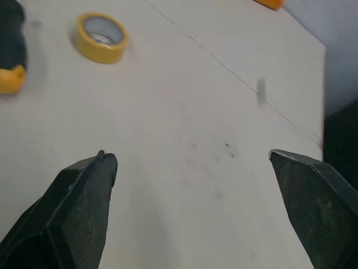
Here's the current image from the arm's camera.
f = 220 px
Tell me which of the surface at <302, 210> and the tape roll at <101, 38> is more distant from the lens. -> The tape roll at <101, 38>.
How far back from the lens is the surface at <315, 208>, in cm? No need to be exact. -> Its depth is about 7 centimetres.
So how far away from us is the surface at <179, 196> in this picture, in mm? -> Approximately 179 millimetres.
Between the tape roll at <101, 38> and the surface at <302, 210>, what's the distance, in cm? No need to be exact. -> Straight line: 21 centimetres.
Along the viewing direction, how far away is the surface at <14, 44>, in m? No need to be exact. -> It's roughly 0.15 metres from the lens.
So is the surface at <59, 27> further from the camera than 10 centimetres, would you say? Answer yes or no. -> Yes
